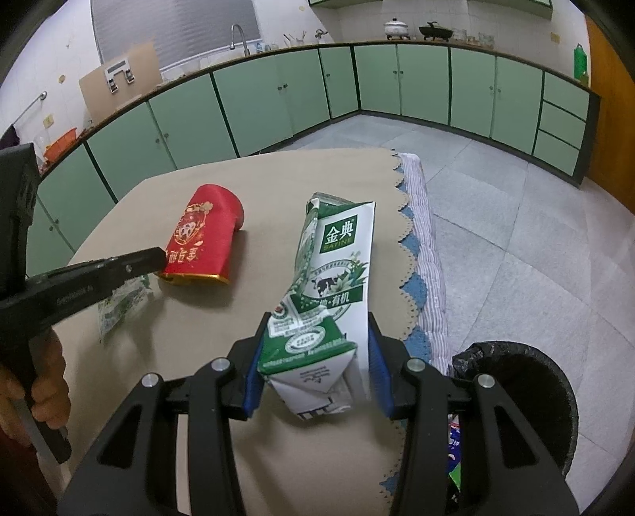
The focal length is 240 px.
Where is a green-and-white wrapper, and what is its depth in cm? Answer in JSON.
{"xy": [314, 357], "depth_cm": 8.4}
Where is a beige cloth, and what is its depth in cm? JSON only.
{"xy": [322, 466], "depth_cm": 8.1}
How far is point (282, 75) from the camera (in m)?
1.33
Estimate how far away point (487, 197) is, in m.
0.94
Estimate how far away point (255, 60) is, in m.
1.14
